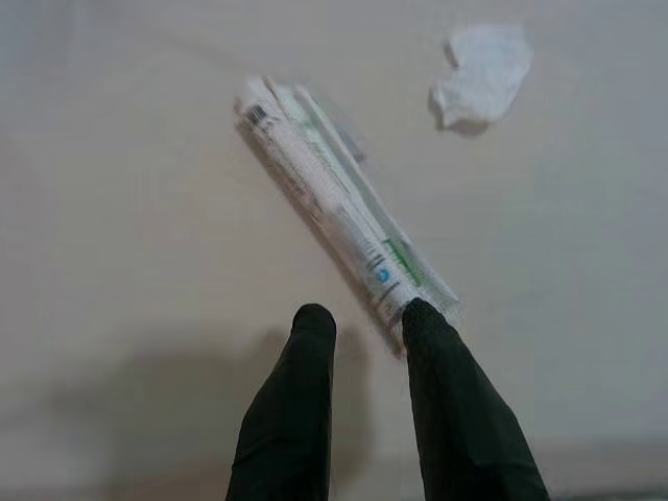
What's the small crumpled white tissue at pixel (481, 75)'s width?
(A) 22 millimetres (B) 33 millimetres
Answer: (B)
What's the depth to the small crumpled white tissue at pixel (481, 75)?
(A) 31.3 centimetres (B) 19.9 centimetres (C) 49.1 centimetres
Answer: (B)
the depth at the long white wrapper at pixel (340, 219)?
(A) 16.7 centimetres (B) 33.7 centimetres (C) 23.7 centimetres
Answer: (A)
